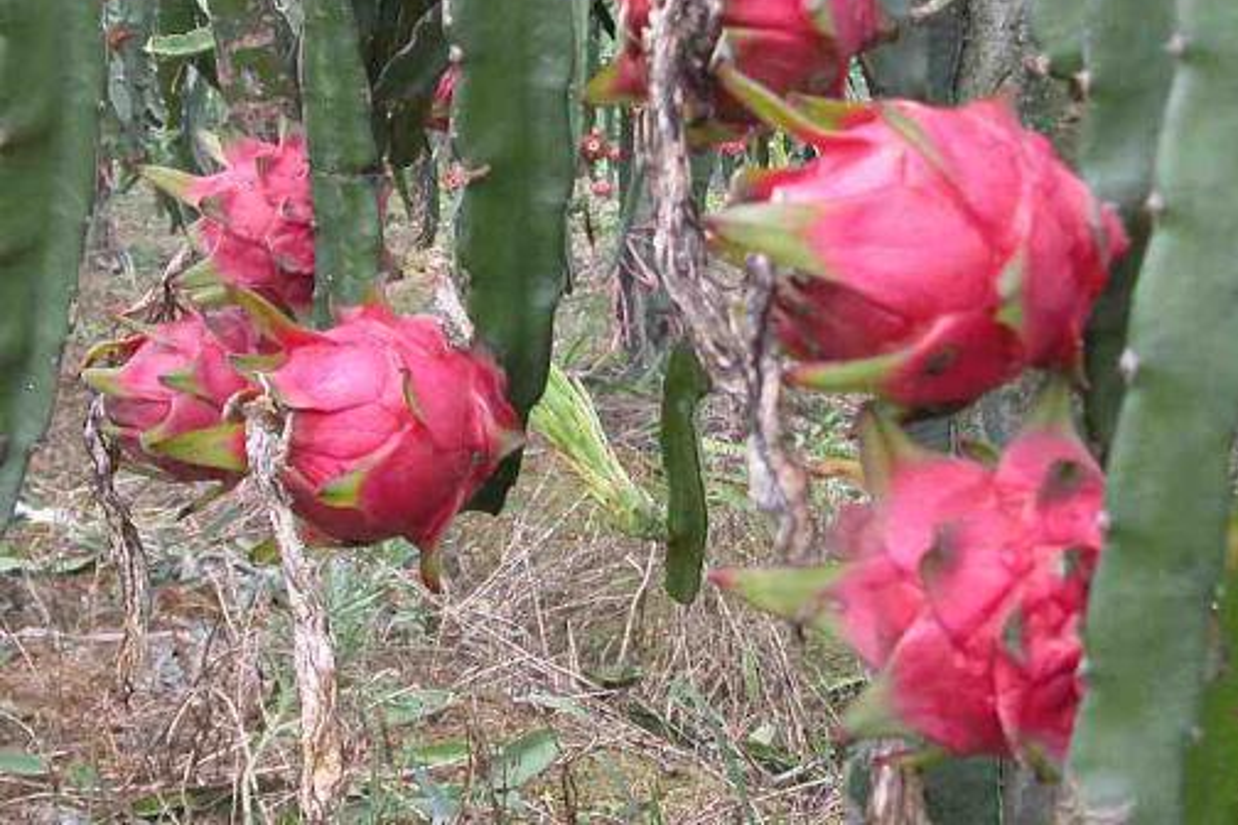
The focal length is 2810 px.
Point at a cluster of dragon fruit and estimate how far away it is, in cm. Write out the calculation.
Position in the image: (323, 381)
Edges: (151, 175), (460, 504)
Apparent size = sqrt((460 - 151)^2 + (504 - 175)^2) = 451 px
Physical size: about 17.1 cm
Depth = focal length * physical size / apparent size = 2810 * 17.1 / 451 = 106.5 cm
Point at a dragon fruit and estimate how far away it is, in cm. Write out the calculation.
Position in the image: (919, 246)
Edges: (738, 197), (1096, 295)
Apparent size = sqrt((1096 - 738)^2 + (295 - 197)^2) = 371 px
Physical size: about 11.1 cm
Depth = focal length * physical size / apparent size = 2810 * 11.1 / 371 = 84.1 cm
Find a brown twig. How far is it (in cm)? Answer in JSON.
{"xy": [686, 249], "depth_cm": 90.1}
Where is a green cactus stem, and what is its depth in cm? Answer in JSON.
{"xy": [234, 6], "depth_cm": 130.8}
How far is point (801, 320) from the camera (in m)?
0.85
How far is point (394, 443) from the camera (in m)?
1.03
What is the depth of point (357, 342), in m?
1.06
